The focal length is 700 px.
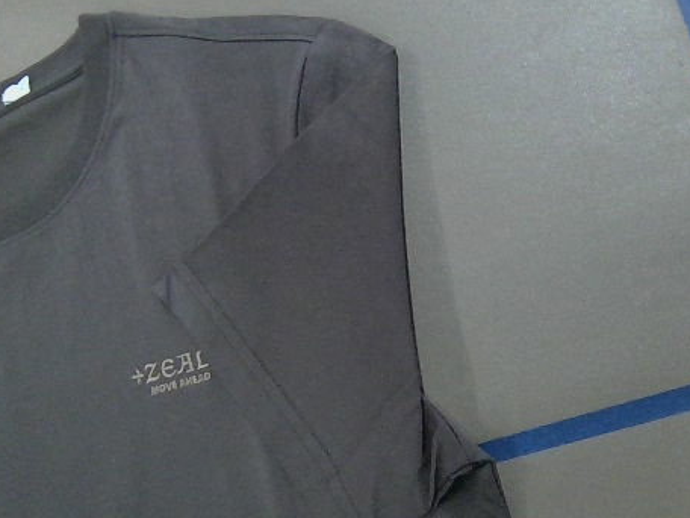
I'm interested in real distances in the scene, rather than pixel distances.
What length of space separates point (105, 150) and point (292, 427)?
192 millimetres

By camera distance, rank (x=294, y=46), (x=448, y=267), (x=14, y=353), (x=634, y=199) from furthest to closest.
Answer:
(x=14, y=353), (x=294, y=46), (x=448, y=267), (x=634, y=199)

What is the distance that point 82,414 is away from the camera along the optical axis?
0.382 meters

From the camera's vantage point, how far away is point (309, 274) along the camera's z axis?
1.133 ft

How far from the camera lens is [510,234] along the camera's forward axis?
0.314 meters

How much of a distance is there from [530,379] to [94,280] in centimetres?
24.1

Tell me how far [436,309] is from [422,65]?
0.120 m

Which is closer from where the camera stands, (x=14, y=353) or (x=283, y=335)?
(x=283, y=335)

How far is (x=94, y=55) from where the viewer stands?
1.375 feet

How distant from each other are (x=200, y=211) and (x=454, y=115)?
0.466ft

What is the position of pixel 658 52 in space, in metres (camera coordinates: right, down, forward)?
(0.138, -0.091, 0.303)

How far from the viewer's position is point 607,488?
0.920 ft

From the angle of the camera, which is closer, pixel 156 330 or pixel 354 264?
pixel 354 264

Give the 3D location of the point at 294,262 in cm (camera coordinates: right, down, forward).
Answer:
(-2.5, 0.2, 35.0)

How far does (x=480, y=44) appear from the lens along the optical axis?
33.5 centimetres

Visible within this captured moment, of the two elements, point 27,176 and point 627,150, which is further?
point 27,176

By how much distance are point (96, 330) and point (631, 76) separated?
29.9 centimetres

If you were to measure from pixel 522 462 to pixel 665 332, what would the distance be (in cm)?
8.2

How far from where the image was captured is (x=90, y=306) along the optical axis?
39.2cm

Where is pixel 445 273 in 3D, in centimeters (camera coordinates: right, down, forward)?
(4.7, 0.7, 32.2)

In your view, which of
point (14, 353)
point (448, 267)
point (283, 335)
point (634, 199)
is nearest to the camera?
point (634, 199)

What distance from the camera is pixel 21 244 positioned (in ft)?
1.367

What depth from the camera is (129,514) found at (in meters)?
0.359
